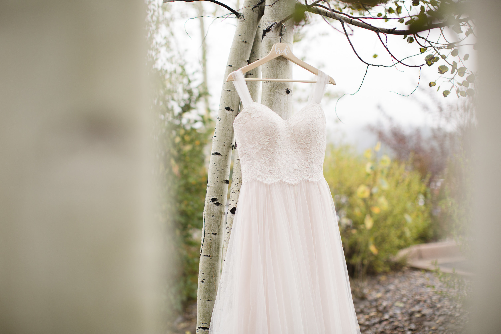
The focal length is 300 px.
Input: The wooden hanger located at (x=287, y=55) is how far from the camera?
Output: 1.3 m
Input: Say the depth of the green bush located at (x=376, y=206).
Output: 2.8 m
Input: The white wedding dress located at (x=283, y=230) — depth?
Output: 1.2 m
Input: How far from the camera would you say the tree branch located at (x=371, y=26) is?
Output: 1.4 m
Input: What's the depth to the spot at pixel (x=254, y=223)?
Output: 1.1 m
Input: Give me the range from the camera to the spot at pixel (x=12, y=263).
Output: 1.1 m
